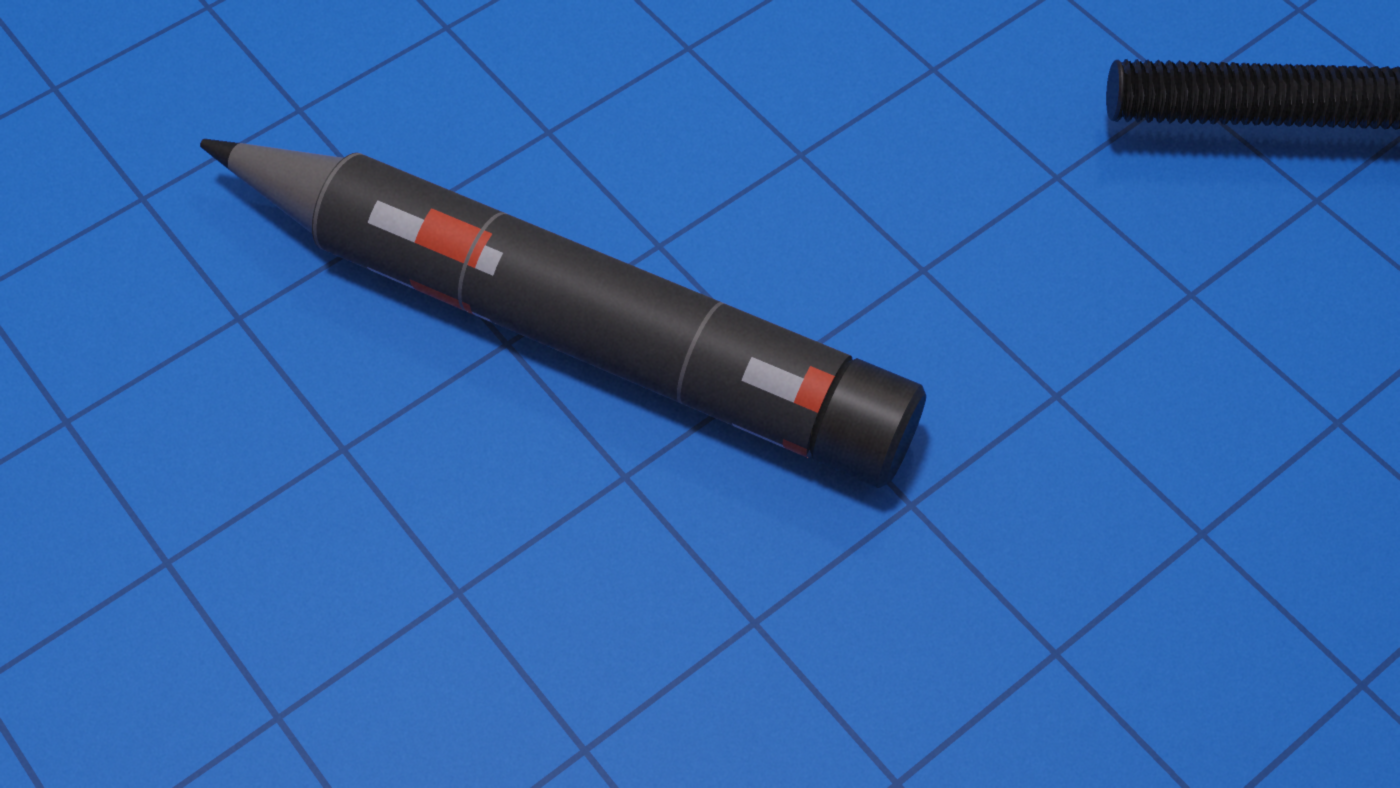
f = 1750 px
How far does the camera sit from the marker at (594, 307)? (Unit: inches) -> 9.7
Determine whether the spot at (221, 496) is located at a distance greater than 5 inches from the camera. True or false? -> true
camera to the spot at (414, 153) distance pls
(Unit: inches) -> 11.0
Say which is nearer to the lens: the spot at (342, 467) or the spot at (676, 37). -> spot at (342, 467)
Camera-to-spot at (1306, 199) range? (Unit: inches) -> 10.9
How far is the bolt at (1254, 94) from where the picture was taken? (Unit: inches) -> 10.7
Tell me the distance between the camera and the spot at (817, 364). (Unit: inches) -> 9.5
